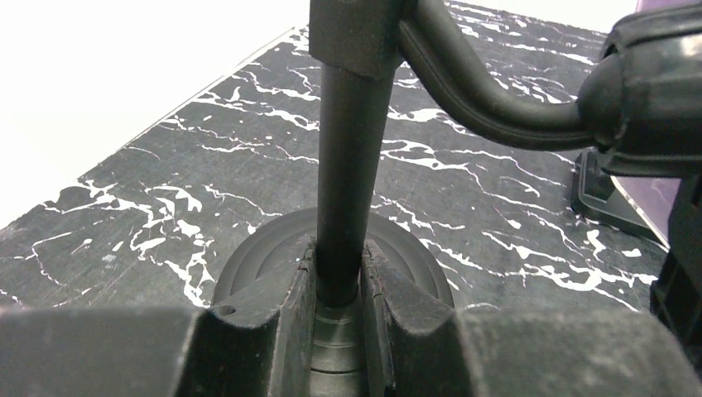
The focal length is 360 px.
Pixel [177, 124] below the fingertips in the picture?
Nope

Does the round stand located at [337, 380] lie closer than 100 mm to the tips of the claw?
Yep

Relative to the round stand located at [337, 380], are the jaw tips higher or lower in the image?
Higher

